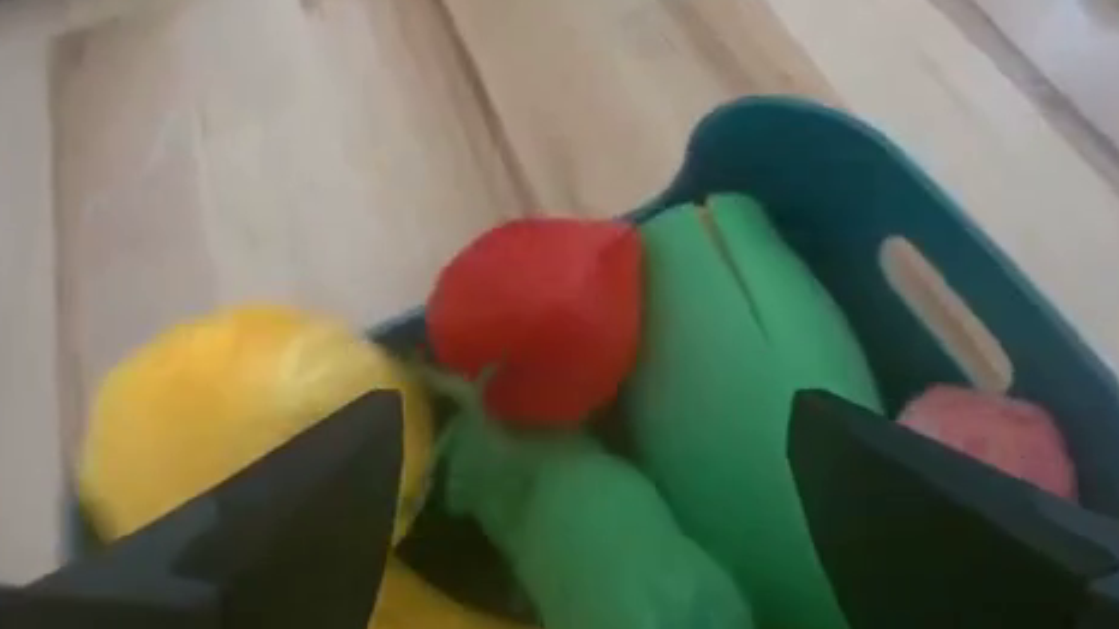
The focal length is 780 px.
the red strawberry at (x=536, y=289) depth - 0.133 meters.
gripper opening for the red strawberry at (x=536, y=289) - 0.038 meters.
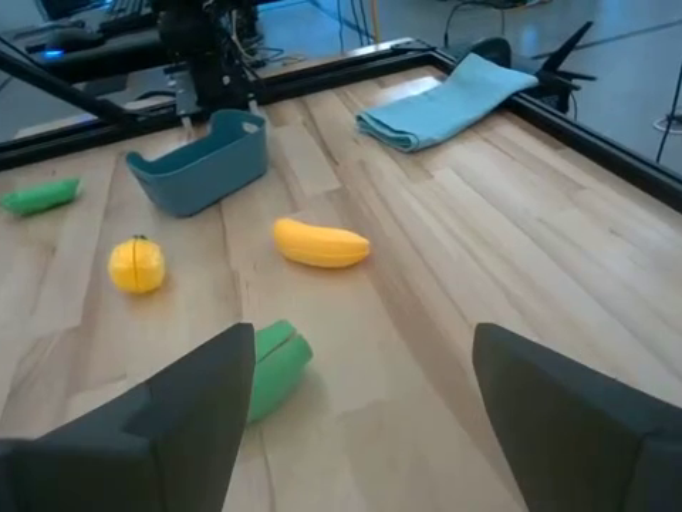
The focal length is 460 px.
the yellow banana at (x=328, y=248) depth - 0.393 meters.
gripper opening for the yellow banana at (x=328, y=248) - 0.032 meters.
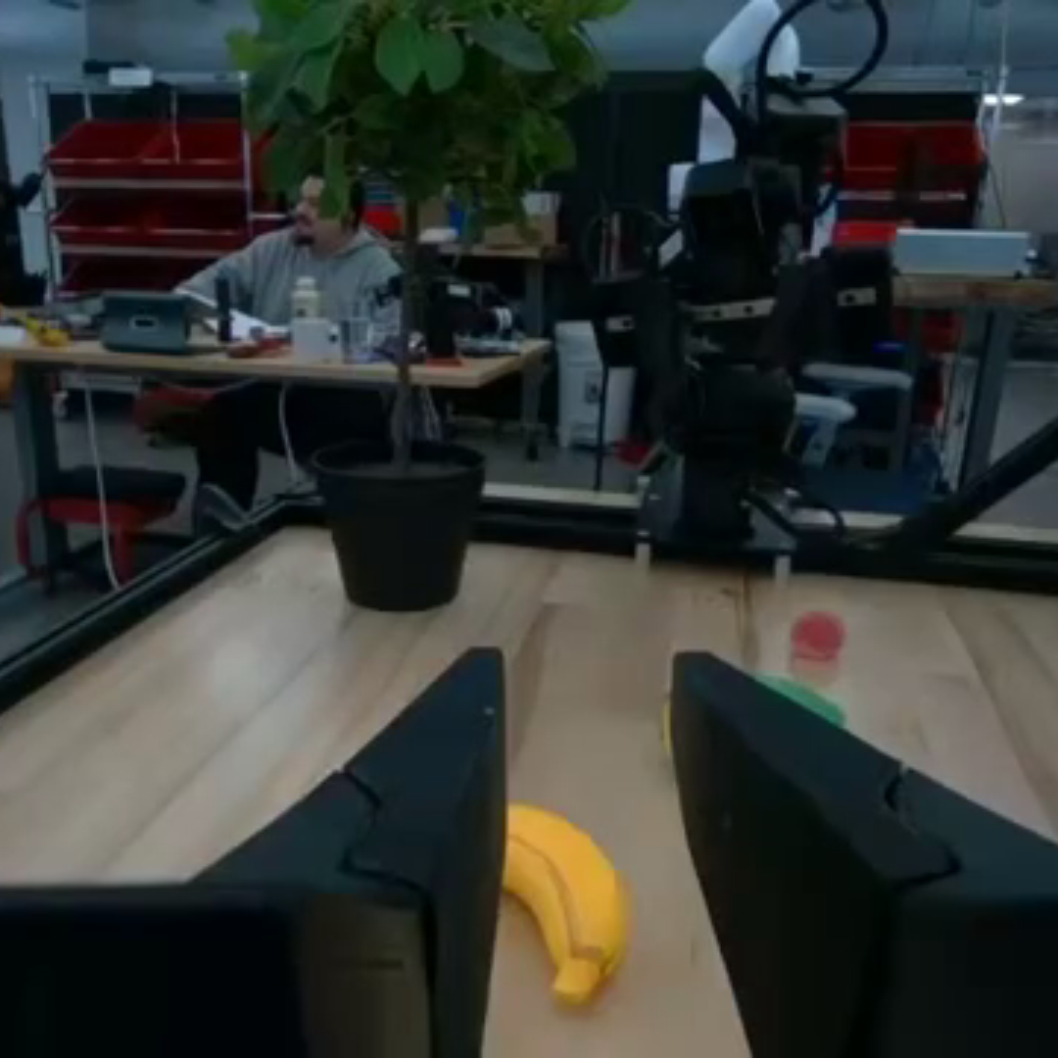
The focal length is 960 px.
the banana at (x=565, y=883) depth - 0.343 meters.
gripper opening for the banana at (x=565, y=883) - 0.033 meters.
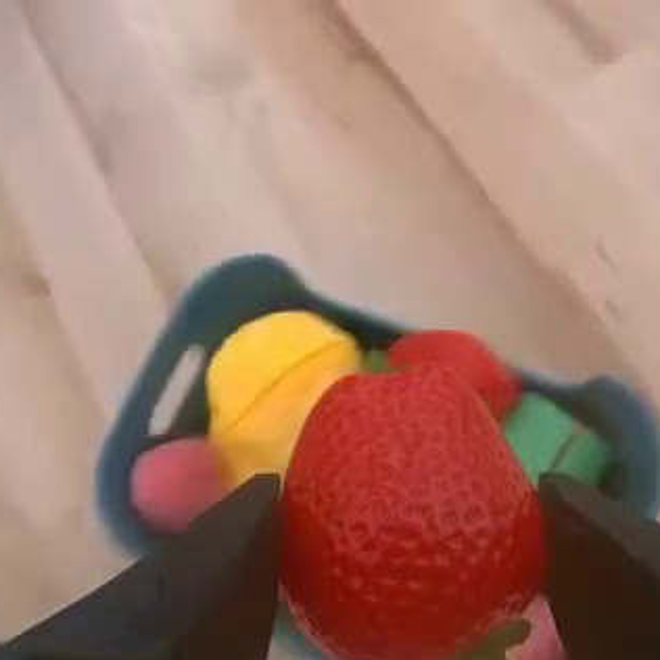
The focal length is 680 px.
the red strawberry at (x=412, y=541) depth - 0.091 meters.
